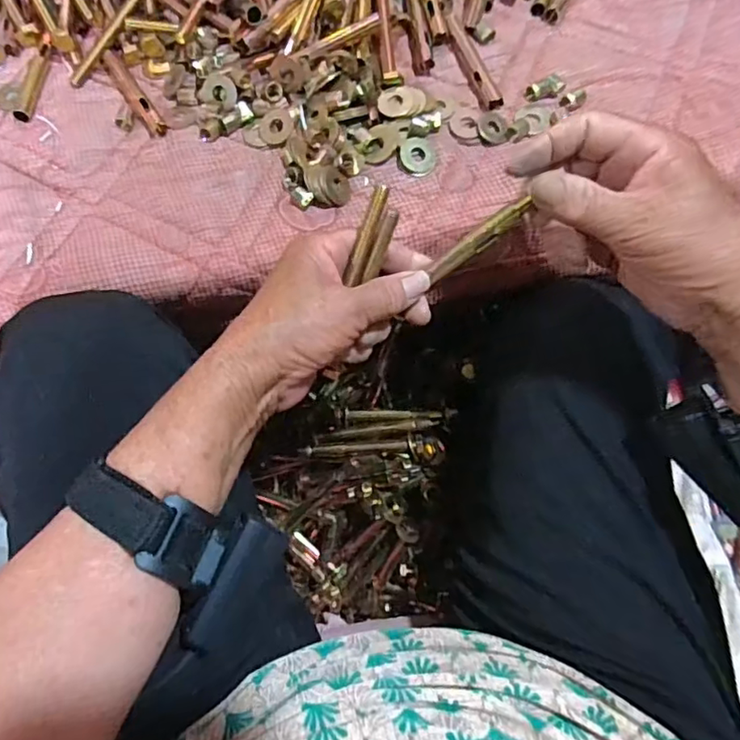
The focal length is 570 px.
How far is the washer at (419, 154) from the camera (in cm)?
39.2
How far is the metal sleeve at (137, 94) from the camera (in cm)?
41.4
